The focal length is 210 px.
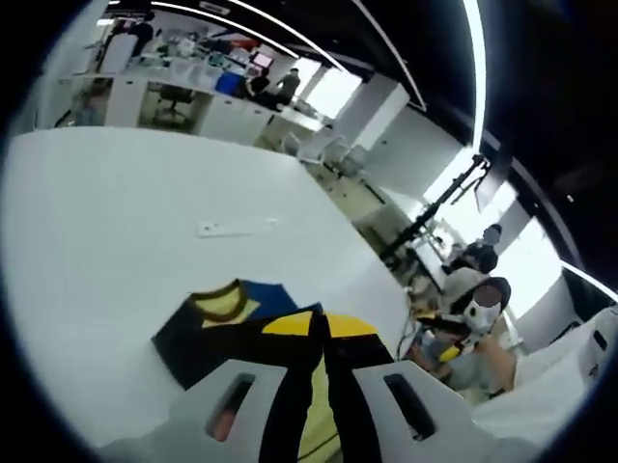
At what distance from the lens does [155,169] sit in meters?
0.489

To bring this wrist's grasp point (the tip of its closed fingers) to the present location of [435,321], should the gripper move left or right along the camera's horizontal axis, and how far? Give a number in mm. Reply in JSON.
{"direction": "right", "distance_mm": 295}

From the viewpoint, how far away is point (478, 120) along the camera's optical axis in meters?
2.188

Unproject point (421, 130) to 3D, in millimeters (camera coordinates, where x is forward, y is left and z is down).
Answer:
(4165, -2560, -2363)

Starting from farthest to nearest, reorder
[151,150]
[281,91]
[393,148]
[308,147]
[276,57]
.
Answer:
[276,57] → [393,148] → [281,91] → [308,147] → [151,150]

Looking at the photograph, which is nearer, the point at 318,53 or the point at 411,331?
the point at 411,331

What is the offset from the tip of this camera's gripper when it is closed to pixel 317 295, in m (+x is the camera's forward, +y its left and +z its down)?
(0.419, -0.002, 0.139)

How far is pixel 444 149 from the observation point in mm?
3890

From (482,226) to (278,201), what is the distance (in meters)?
4.364

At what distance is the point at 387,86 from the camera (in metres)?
3.453

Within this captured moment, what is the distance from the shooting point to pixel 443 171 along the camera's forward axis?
12.990 feet

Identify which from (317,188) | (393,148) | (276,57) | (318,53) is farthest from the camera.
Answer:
(276,57)

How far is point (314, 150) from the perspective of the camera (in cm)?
243.7

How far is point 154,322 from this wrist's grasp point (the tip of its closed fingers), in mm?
334

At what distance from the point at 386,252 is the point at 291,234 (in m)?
0.674

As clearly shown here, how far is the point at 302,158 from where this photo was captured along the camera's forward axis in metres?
2.378

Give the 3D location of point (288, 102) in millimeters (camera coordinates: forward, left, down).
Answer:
(4144, 682, -2912)

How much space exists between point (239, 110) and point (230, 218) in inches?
77.82

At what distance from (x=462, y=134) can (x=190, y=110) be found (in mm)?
5377

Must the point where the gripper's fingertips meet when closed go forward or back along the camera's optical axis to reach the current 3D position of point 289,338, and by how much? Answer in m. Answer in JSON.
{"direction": "back", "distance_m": 0.042}

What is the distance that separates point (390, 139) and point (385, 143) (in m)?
0.168

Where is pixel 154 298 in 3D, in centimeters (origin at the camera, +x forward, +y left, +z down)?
(27.8, 30.6, 13.5)

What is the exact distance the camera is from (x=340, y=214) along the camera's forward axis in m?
1.032

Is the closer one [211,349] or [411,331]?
[211,349]

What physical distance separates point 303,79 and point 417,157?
4.816 metres

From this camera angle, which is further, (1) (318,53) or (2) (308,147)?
(1) (318,53)

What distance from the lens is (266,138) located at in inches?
138.12
